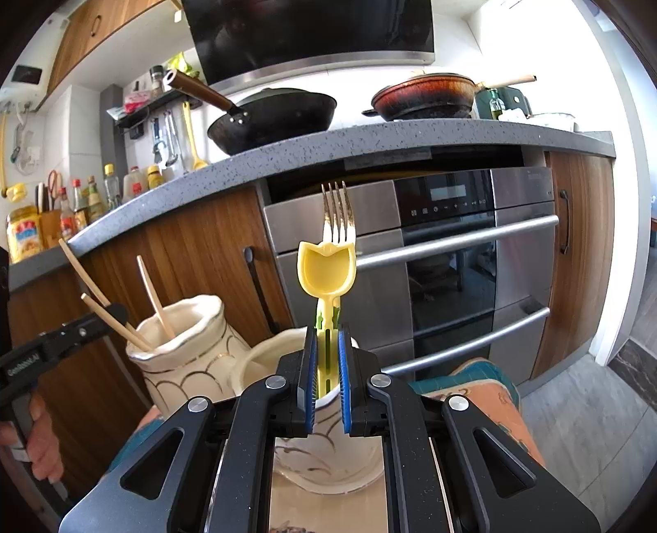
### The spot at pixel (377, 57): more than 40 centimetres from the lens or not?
yes

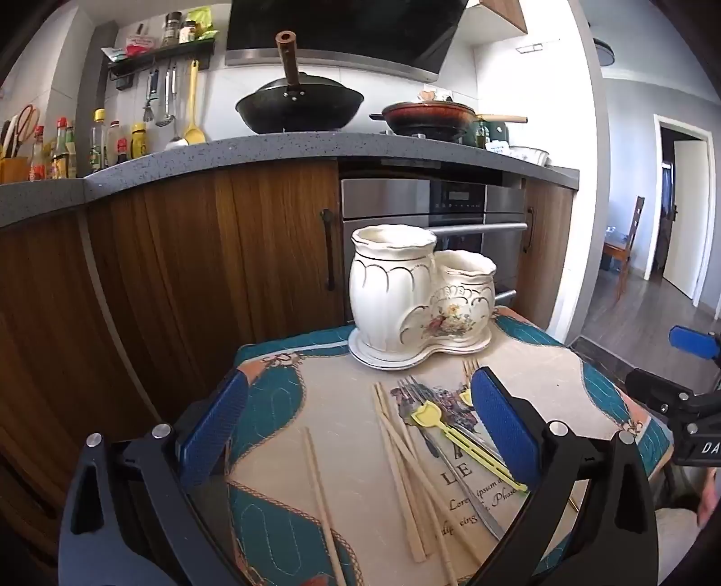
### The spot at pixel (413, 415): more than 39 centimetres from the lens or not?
no

